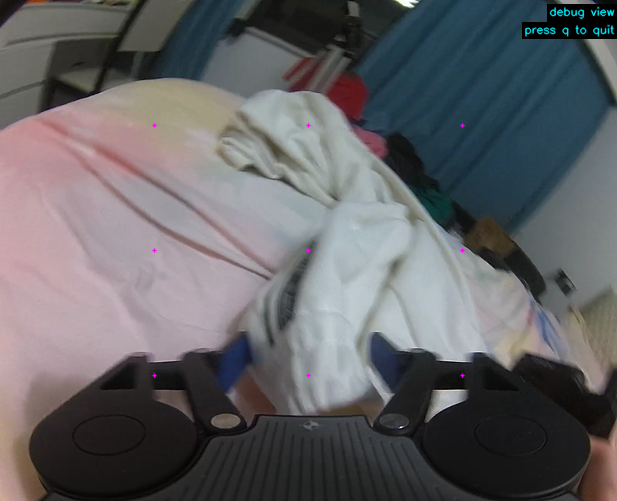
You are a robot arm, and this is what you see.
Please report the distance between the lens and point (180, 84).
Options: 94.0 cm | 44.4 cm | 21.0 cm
44.4 cm
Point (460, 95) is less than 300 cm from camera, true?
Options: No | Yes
Yes
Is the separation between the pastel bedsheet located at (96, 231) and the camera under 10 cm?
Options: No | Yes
No
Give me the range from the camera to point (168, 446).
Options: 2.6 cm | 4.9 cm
4.9 cm
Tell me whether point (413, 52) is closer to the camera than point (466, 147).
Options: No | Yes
Yes
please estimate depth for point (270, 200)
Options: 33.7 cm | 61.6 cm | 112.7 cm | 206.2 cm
33.7 cm
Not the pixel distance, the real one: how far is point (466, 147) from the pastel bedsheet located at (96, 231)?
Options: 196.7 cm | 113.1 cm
196.7 cm
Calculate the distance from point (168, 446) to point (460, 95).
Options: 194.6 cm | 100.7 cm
194.6 cm
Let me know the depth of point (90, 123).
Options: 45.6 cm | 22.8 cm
22.8 cm
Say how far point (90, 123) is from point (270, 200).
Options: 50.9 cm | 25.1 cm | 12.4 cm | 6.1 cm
25.1 cm
